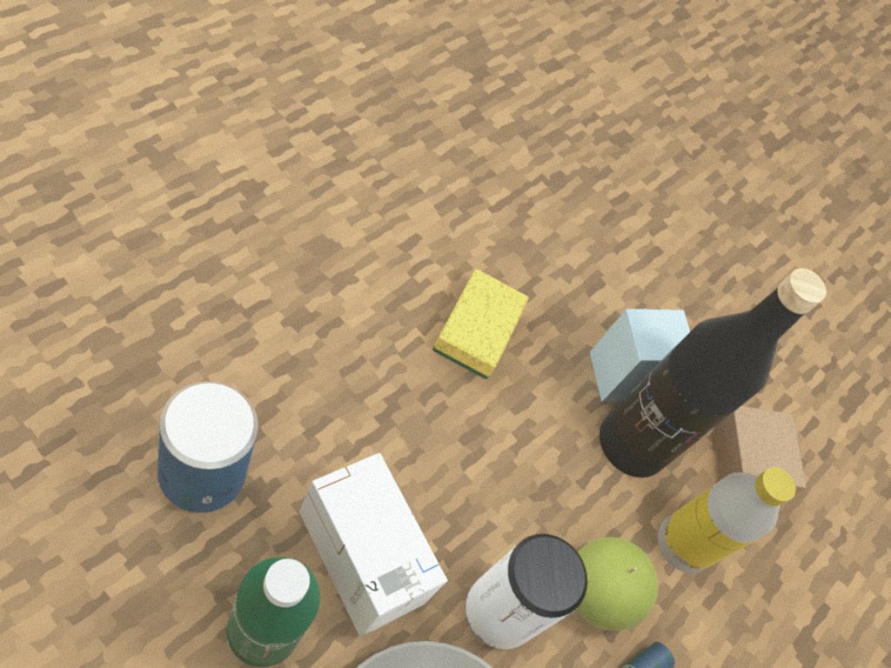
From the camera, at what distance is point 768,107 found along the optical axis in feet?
4.228

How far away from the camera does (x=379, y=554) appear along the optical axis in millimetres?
758

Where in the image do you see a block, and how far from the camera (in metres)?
(635,349), 0.913 metres

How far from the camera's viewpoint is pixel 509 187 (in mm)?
1090

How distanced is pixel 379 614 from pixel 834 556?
1.637 ft

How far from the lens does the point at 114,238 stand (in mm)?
919

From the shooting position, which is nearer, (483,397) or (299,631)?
(299,631)

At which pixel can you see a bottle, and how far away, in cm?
[272,611], 66.7 cm

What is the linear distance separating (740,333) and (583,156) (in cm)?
44.2

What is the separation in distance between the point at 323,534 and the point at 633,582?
26.5 centimetres

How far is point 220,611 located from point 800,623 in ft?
1.784

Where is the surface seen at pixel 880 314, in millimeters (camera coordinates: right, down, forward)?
(525, -24, 1153)

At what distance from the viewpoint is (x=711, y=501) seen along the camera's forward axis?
835 mm

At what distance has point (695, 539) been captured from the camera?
33.95 inches

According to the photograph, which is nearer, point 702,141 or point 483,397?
point 483,397

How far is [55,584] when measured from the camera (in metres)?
0.754

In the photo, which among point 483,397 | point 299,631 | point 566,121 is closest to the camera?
point 299,631

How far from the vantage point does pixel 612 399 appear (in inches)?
38.49

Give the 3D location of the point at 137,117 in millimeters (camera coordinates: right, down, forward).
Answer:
(-321, -225, 997)
